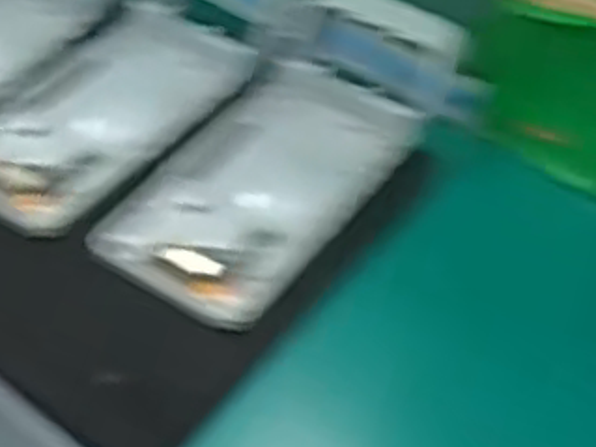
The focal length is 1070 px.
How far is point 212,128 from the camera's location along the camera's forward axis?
559 mm

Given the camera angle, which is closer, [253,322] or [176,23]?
[253,322]

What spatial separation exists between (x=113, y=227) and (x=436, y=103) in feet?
0.617

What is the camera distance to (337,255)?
0.516 meters

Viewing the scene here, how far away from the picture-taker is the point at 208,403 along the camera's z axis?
0.443 meters

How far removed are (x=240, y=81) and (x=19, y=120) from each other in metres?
0.124

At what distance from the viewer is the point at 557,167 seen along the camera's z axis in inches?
24.09

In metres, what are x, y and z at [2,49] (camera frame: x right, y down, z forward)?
(-0.176, -0.103, 0.616)

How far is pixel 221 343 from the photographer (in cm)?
46.6

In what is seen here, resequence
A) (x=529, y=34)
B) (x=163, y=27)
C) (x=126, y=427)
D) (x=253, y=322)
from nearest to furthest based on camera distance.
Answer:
(x=126, y=427), (x=253, y=322), (x=529, y=34), (x=163, y=27)

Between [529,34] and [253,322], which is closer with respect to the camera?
[253,322]

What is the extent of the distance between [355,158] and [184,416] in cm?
17.8

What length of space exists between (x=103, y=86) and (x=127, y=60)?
0.083ft

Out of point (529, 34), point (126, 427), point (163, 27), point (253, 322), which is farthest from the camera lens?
point (163, 27)

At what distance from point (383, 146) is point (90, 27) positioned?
0.618ft

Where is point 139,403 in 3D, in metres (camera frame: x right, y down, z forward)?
(-0.065, 0.073, 0.432)

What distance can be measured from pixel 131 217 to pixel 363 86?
0.498 feet

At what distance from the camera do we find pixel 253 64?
59.7cm

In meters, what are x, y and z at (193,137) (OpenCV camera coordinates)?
(-0.055, -0.045, 0.553)

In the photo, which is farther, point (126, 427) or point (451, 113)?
point (451, 113)

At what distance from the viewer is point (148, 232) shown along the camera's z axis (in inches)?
19.95

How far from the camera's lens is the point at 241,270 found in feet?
1.625

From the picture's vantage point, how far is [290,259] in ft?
1.650
